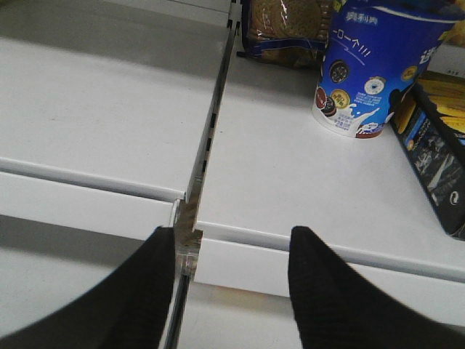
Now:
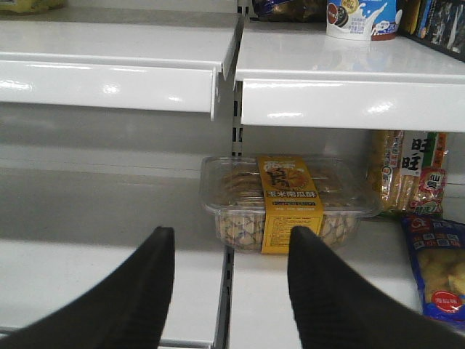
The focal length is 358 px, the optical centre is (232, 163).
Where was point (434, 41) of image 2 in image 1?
[417, 166]
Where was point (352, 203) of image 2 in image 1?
hidden
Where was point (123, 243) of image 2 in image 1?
[78, 257]
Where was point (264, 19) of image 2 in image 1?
[252, 58]
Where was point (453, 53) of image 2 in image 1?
[431, 200]
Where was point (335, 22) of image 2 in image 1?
[322, 109]
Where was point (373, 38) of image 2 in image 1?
[357, 136]
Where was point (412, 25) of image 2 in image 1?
[402, 125]
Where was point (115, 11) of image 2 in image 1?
[87, 10]
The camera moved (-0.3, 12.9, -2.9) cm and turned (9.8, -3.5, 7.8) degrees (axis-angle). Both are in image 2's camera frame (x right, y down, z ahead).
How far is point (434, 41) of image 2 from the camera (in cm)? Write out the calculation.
In image 1: (417, 166)
Lens distortion: small
Without the rotation = (417, 166) rotated by (-9.8, 3.5, -7.8) degrees = (451, 201)
Parallax in y = 201 - 41 = 160 px
Pixels from centre = 201 - 163 = 38 px
Depth = (focal length × move down - pixels from centre × move ahead) / parallax = (358 × 12.9 - 38 × (-2.9)) / 160 = (4618.2 - (-110.2)) / 160 = 4728.4 / 160 = 29.6 cm
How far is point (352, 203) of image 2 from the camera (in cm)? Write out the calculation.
In image 1: hidden, so can't triangulate
Depth by eye ≈ 47.0 cm
